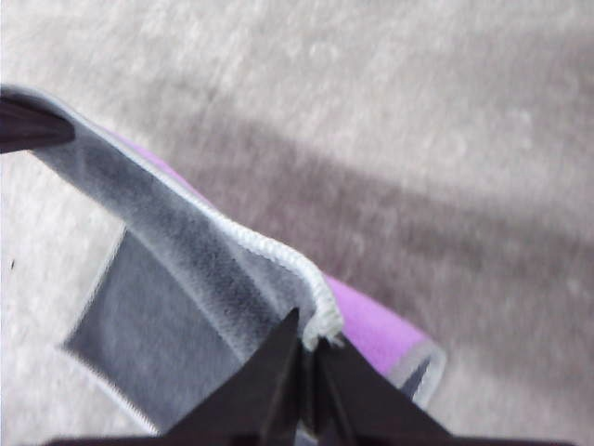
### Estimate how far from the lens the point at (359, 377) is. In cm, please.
Roughly 8.4 centimeters from the viewpoint.

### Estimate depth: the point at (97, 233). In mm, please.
The depth is 317 millimeters.

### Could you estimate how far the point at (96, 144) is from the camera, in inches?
That's 7.7 inches.

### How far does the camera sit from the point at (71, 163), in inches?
It's 8.2 inches away.

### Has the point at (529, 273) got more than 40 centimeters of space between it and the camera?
no

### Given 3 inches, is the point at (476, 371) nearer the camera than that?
no

